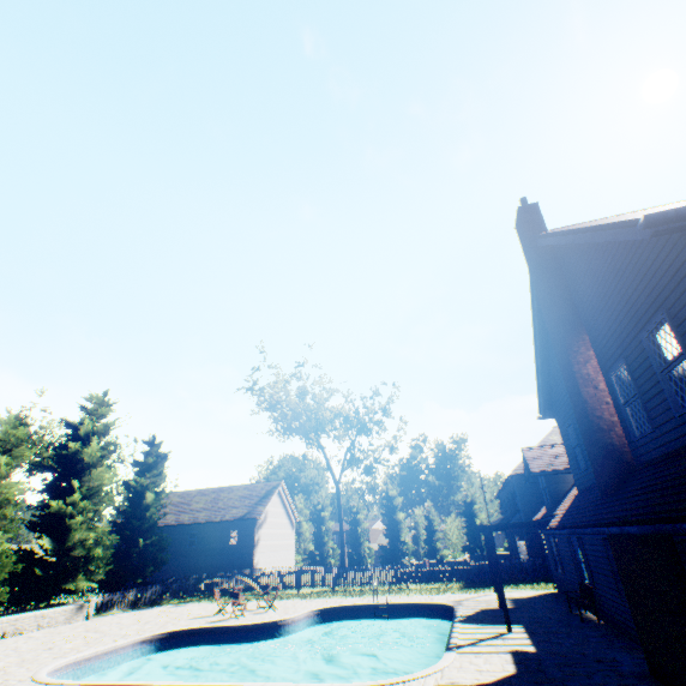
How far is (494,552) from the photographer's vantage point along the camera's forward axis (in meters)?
13.0

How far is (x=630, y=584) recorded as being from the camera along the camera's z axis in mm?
8043

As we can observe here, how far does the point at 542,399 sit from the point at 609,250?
25.3ft

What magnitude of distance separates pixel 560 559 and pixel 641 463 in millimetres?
12378

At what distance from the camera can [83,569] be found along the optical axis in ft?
80.2

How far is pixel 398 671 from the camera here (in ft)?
56.6

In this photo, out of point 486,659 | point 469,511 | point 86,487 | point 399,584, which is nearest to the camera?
point 486,659

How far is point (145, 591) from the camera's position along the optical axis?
2655 cm

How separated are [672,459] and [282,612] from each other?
19125 mm

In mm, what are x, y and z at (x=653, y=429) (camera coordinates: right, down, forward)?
(6023, 1696, 7156)

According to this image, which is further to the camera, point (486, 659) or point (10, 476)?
point (10, 476)

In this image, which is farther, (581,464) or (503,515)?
(503,515)

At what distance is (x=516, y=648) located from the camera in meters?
10.3

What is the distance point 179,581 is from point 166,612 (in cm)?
789

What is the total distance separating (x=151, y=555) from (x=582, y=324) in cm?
3518

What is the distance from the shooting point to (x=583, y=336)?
9.78 meters

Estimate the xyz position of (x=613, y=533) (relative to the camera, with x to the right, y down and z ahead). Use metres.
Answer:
(4.63, 3.26, 6.30)

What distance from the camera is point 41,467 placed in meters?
42.0

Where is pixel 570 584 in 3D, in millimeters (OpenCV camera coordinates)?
(10002, 10630, 16214)

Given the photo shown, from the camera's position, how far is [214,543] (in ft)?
136

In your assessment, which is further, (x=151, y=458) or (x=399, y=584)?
(x=151, y=458)

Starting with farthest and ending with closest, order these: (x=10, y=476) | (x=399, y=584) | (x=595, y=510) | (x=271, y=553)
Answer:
1. (x=271, y=553)
2. (x=399, y=584)
3. (x=10, y=476)
4. (x=595, y=510)

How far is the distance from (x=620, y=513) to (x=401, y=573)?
23.5 metres
